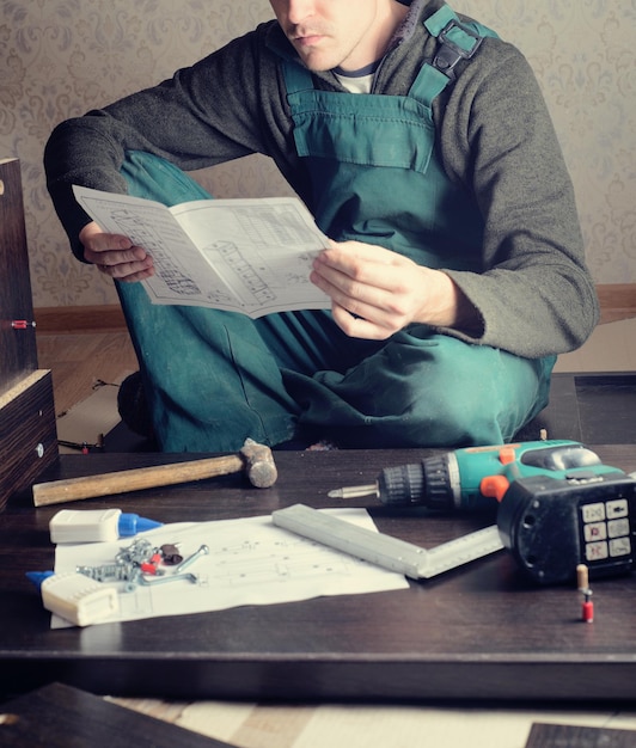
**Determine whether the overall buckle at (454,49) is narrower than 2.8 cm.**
no

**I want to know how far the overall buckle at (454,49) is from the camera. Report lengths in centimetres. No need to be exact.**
191 cm

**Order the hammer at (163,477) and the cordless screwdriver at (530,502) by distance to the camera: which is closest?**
the cordless screwdriver

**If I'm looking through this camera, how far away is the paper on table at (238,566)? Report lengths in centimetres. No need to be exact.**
138 cm

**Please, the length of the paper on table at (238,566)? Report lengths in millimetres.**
277 mm

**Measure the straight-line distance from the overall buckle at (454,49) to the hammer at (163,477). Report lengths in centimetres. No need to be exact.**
64 cm

